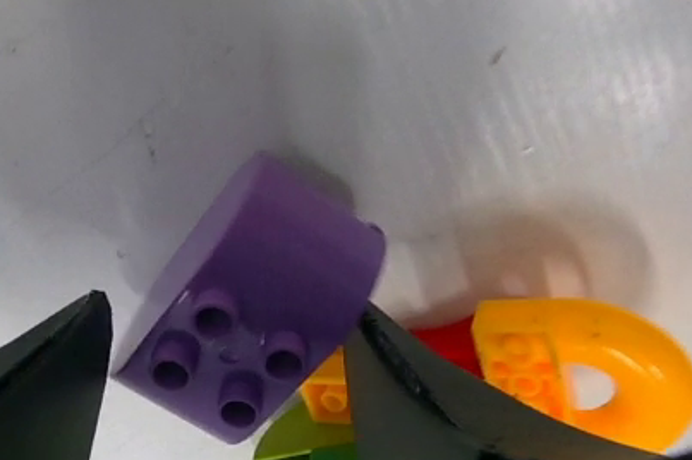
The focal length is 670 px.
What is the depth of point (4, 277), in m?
0.18
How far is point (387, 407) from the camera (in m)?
0.10
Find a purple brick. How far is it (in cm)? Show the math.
Location: (263, 289)
Endpoints: (178, 415), (327, 199)
Apparent span = sqrt((327 - 178)^2 + (415 - 199)^2) = 262 px
Physical span: about 5.2 cm
Distance from the camera = focal length * physical span / apparent span = 670 * 5.2 / 262 = 13.3 cm
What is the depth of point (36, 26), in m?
0.14
